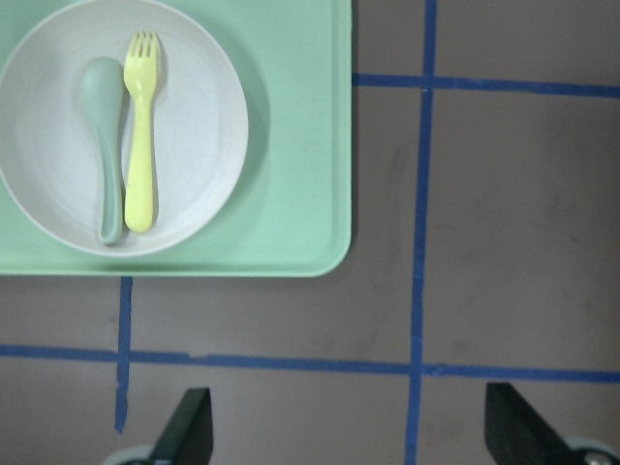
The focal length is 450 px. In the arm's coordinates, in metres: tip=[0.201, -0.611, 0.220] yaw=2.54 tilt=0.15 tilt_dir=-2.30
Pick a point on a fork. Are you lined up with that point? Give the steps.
Fork: pixel (141, 146)
Going straight down, the gripper lands at: (324, 313)
Offset right in the picture ≈ -0.144 m
Offset up in the picture ≈ 0.140 m
Picture right, in the arm's axes = (cos(yaw), sin(yaw)) = (cos(2.54), sin(2.54)) = (-0.824, 0.566)
Picture up, in the arm's axes = (-sin(yaw), cos(yaw)) = (-0.566, -0.824)
Move = offset right × picture right + offset up × picture up = -0.144 × (-0.824, 0.566) + 0.140 × (-0.566, -0.824) = (0.039, -0.197) m
New position = tip + move = (0.201, -0.611) + (0.039, -0.197) = (0.240, -0.808) m
Distance to move = √(0.039² + (-0.197)²) = 0.201 m
Lined up (within 0.02 m)? 0.201 ≥ 0.02, so no
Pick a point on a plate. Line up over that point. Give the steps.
Plate: pixel (203, 125)
Going straight down, the gripper lands at: (324, 313)
Offset right in the picture ≈ -0.095 m
Offset up in the picture ≈ 0.157 m
Picture right, in the arm's axes = (cos(yaw), sin(yaw)) = (cos(2.54), sin(2.54)) = (-0.824, 0.566)
Picture up, in the arm's axes = (-sin(yaw), cos(yaw)) = (-0.566, -0.824)
Move = offset right × picture right + offset up × picture up = -0.095 × (-0.824, 0.566) + 0.157 × (-0.566, -0.824) = (-0.011, -0.183) m
New position = tip + move = (0.201, -0.611) + (-0.011, -0.183) = (0.190, -0.794) m
Distance to move = √((-0.011)² + (-0.183)²) = 0.183 m
Lined up already (within 0.02 m)? 0.183 ≥ 0.02, so no
